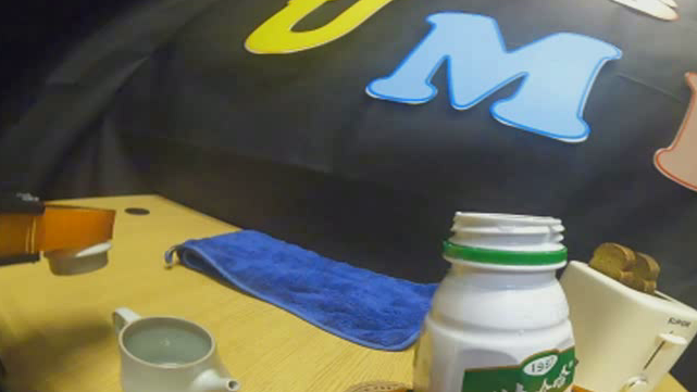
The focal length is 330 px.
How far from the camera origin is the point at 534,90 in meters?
0.44

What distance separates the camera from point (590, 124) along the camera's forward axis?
15.84 inches

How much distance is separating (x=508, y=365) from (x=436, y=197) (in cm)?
42.9

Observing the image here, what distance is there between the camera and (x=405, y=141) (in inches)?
20.25

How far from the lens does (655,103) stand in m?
0.35

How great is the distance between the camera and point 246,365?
22.8cm

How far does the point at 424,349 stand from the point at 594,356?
0.904 ft

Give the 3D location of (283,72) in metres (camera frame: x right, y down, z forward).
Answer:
(-0.164, -0.304, 0.618)

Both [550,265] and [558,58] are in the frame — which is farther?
[558,58]

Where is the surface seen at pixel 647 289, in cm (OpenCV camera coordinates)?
(33.7, 10.1, 24.5)

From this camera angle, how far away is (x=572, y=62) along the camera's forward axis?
1.353 feet

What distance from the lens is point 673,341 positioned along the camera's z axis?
0.17m

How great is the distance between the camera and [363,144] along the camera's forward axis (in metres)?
0.54

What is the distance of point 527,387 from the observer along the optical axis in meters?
0.07

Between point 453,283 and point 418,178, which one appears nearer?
point 453,283

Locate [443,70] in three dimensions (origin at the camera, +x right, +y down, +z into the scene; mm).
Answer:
(128, -247, 492)

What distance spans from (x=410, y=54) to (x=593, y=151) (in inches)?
13.85

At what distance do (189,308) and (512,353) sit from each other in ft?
1.06

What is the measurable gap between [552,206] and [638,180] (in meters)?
0.16

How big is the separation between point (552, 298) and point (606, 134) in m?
0.47

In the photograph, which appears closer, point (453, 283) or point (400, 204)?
point (453, 283)

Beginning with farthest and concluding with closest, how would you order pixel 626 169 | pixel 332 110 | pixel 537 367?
1. pixel 332 110
2. pixel 626 169
3. pixel 537 367

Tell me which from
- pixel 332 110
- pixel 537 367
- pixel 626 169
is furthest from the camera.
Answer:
pixel 332 110
